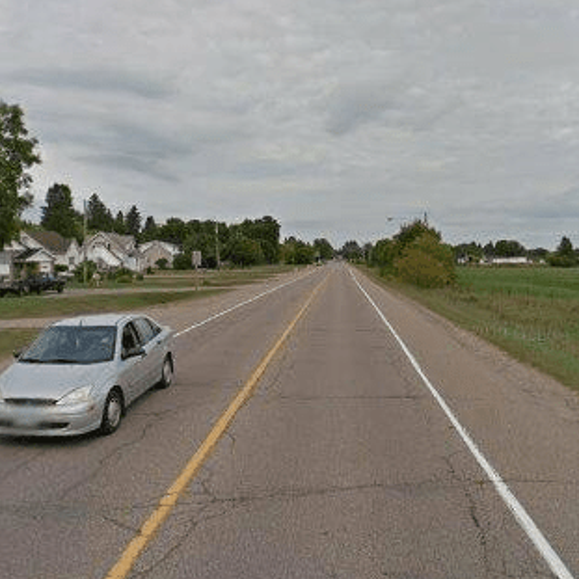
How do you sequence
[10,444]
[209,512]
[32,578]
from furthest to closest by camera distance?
[10,444] > [209,512] > [32,578]

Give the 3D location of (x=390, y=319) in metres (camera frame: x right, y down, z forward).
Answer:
(4.30, 1.23, 23.72)

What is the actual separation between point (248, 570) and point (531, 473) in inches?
139

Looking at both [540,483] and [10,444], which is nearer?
[540,483]

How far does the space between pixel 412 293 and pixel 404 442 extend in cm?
3648

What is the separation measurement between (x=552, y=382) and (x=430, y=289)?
1425 inches

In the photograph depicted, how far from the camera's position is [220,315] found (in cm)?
2514

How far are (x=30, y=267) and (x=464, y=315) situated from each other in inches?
2748

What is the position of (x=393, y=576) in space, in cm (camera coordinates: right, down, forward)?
(81, 215, 439)

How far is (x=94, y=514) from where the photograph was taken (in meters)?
5.74

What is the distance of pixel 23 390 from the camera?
26.0 feet

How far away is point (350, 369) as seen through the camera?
12.7m

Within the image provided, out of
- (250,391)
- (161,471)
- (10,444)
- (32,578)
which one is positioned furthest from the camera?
(250,391)

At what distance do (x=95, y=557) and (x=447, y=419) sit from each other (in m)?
5.44

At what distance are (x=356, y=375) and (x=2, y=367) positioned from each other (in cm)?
798

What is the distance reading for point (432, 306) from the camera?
101ft

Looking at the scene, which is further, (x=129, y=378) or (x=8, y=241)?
(x=8, y=241)

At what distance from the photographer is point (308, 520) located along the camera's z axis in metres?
5.42

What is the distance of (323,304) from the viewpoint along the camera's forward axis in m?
30.6

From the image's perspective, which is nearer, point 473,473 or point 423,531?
point 423,531

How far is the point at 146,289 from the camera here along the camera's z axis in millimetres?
45063

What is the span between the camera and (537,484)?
6.05 metres

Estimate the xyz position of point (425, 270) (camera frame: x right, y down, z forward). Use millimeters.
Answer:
(11370, -1519, 46392)
